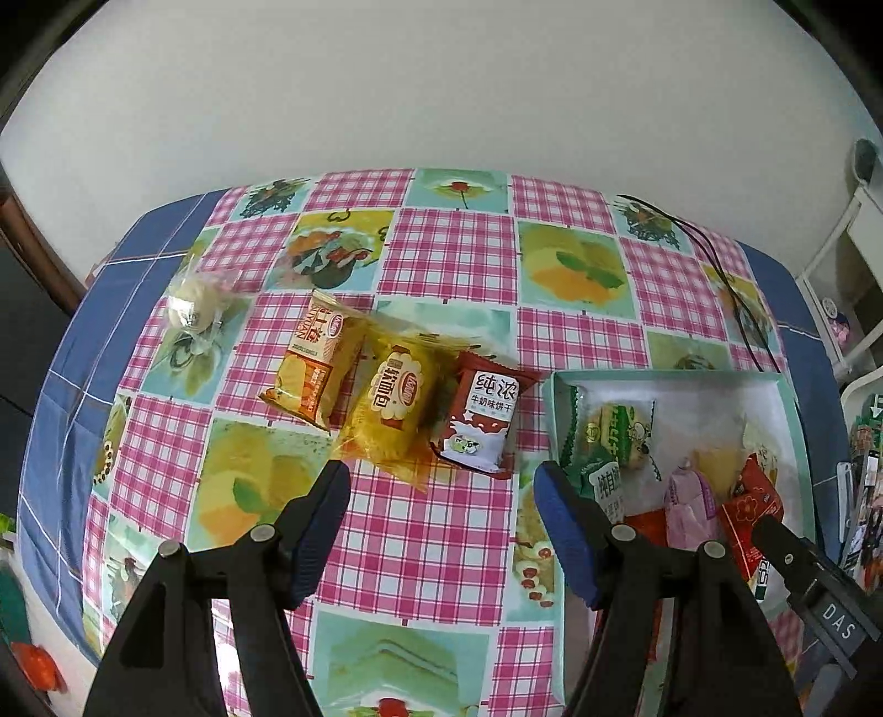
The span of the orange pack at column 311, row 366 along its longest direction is 0.081 meters.
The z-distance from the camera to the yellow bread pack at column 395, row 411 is 0.194 meters.
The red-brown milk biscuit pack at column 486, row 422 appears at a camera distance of 0.213 meters.
